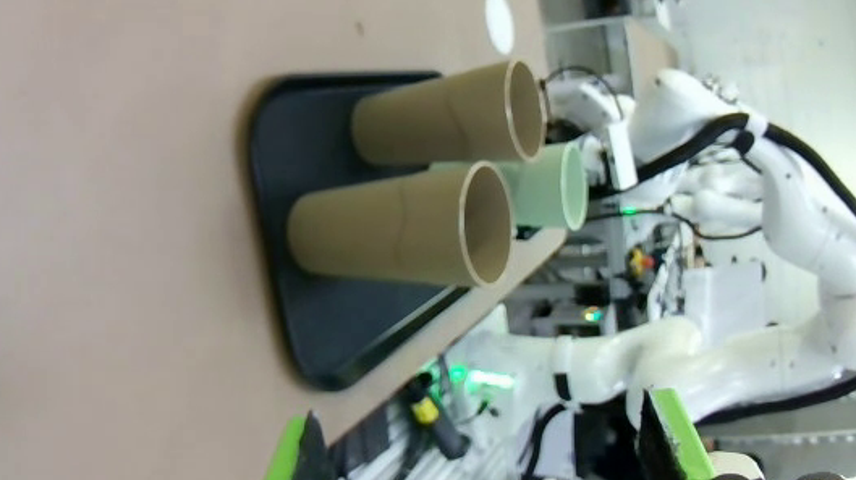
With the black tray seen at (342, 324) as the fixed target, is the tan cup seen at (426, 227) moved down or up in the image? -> down
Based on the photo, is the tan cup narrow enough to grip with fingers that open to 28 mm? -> no
